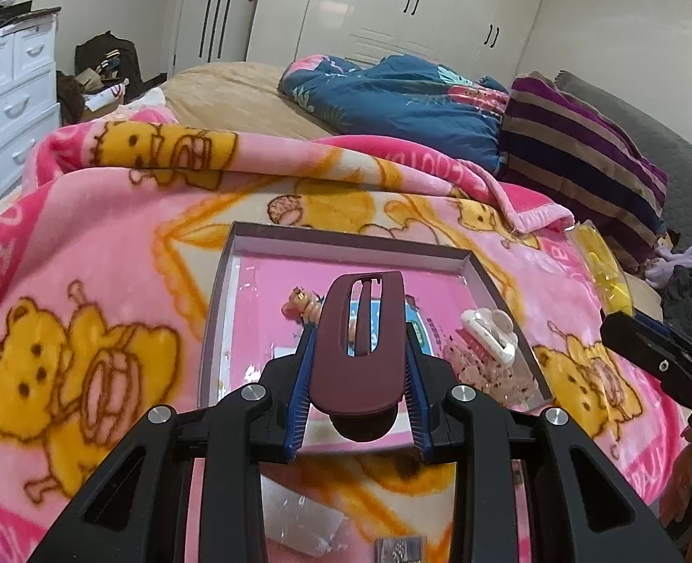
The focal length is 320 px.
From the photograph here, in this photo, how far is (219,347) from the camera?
9.57 inches

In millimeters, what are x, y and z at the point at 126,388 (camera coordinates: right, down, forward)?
(-173, 88, 195)

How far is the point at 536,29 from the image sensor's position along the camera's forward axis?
1.774m

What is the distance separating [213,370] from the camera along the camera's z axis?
0.218m

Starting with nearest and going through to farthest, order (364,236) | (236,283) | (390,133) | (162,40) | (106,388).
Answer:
1. (106,388)
2. (236,283)
3. (364,236)
4. (390,133)
5. (162,40)

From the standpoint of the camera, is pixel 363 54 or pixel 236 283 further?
pixel 363 54

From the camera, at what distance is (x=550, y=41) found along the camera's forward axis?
1.698 meters

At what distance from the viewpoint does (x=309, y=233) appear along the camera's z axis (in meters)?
0.340

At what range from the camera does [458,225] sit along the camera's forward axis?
500 mm

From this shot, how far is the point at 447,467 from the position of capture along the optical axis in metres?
0.220

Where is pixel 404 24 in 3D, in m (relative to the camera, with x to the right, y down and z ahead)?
(0.454, -2.057, 1.877)

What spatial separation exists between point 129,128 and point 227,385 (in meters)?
0.356

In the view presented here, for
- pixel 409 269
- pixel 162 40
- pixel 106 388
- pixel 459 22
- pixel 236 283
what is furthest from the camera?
pixel 162 40

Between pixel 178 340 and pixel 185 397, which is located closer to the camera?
pixel 185 397

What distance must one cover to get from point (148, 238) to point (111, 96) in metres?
1.463

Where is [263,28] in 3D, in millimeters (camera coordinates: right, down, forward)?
(-673, -1944, 1800)

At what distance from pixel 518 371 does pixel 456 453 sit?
28.5cm

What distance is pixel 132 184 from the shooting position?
0.318 metres

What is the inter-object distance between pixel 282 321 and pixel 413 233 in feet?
0.832

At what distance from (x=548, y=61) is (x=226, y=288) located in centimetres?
305.2

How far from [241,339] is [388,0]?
106.26 inches

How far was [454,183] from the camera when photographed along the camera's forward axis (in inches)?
22.17

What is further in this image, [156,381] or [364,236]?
[364,236]
